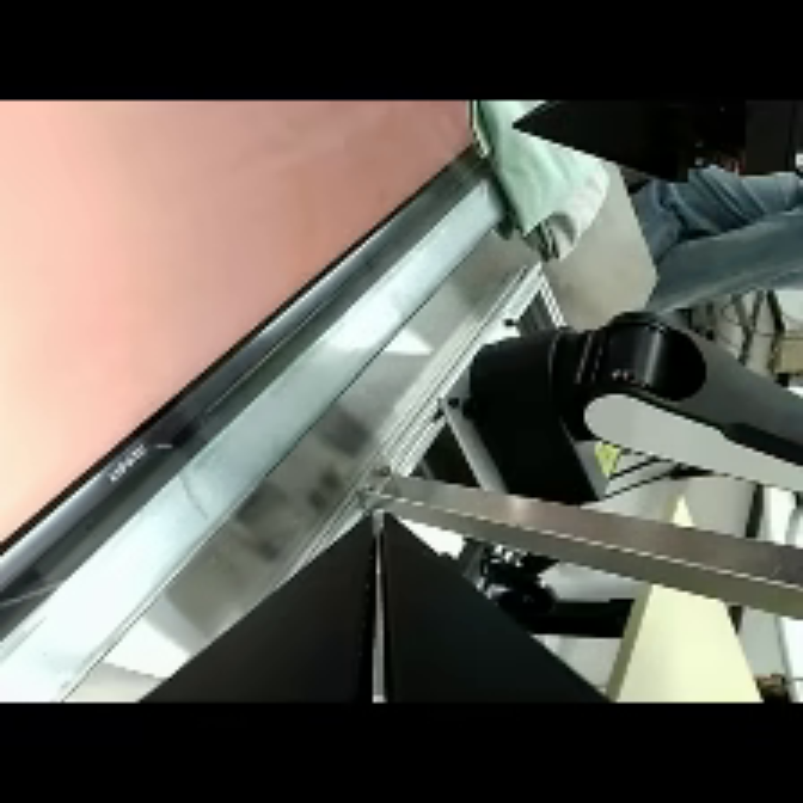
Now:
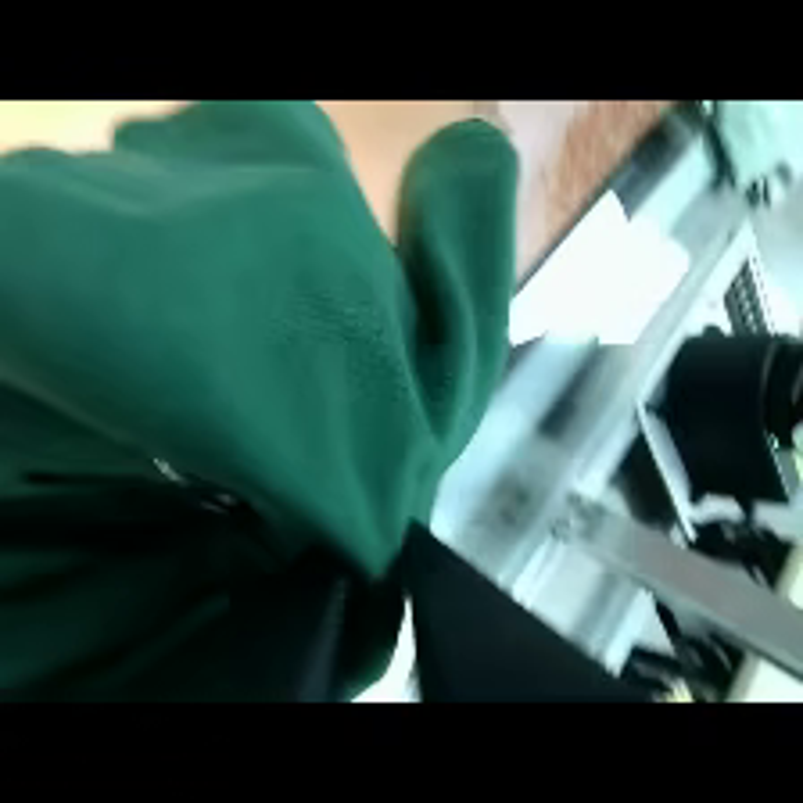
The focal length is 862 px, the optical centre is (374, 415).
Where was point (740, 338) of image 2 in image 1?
[531, 336]
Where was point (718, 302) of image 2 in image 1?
[515, 321]
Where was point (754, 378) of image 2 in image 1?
[543, 360]
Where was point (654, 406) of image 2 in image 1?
[458, 402]
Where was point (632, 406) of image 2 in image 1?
[436, 401]
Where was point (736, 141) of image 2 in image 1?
[516, 190]
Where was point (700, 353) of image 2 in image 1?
[497, 352]
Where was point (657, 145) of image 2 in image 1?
[441, 183]
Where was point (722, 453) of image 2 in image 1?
[528, 443]
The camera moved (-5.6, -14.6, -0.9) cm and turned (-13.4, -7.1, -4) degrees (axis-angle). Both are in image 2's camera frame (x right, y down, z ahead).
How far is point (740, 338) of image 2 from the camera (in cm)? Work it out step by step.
Same point in image 1: (531, 336)
Lens distortion: small
Corrected for the turn = (531, 336) rotated by (13.4, 7.1, 4) degrees = (669, 134)
Disparity in y = 134 - 338 = -204 px
Pixels from centre = 134 - 415 = -281 px
Depth = (focal length · move down - pixels from centre · move ahead) / disparity = (862 · (-14.6) - (-281) · (-0.9)) / (-204) = (-12585.2 - 252.9) / (-204) = -12838.1 / (-204) = 62.9 cm
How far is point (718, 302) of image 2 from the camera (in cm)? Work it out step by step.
Same point in image 1: (515, 321)
Lens distortion: small
Corrected for the turn = (515, 321) rotated by (13.4, 7.1, 4) degrees = (653, 117)
Disparity in y = 117 - 302 = -185 px
Pixels from centre = 117 - 415 = -298 px
Depth = (focal length · move down - pixels from centre · move ahead) / disparity = (862 · (-14.6) - (-298) · (-0.9)) / (-185) = (-12585.2 - 268.2) / (-185) = -12853.4 / (-185) = 69.5 cm
